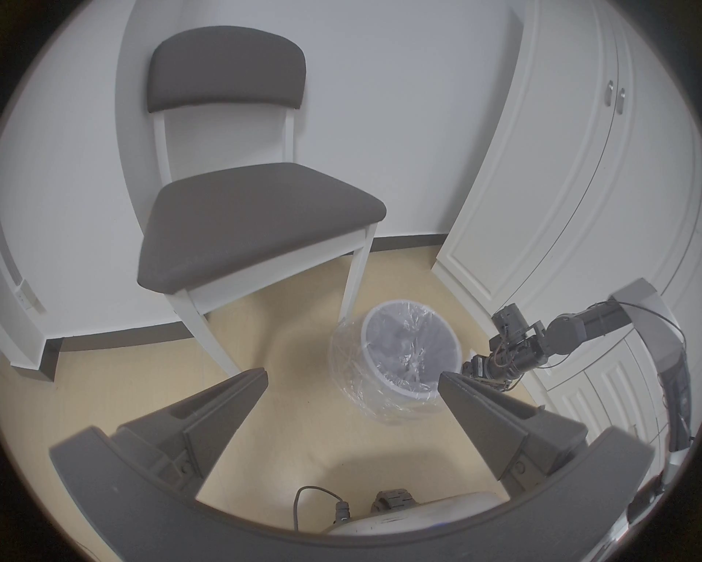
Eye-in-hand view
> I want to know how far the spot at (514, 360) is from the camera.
about 25.5 centimeters
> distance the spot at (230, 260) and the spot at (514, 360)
about 45.2 centimeters
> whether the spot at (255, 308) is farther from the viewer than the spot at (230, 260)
yes
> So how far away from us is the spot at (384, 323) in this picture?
about 42.8 centimeters
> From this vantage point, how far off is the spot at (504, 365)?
about 27.5 centimeters
